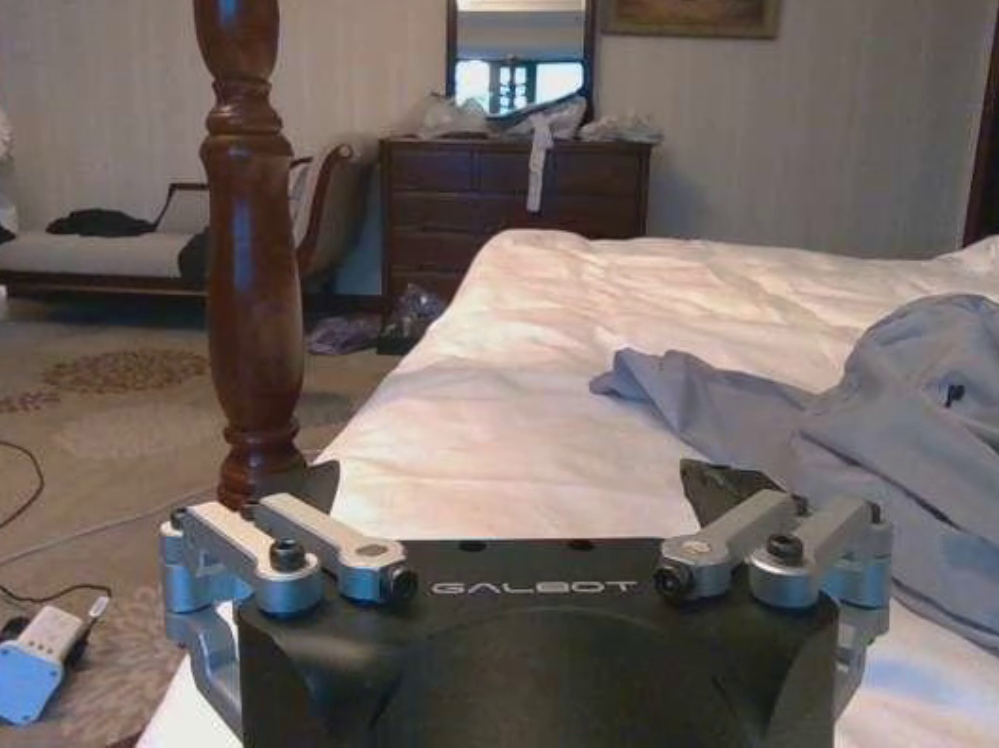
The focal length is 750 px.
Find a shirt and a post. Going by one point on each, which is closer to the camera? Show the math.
Shirt: at (922, 429), depth ~ 39.7 cm
Post: at (246, 182), depth ~ 72.3 cm
Comparison: 39.7 < 72.3
Closer to the camera: shirt
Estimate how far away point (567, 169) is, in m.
3.178
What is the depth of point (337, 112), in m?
3.703
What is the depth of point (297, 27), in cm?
364.4
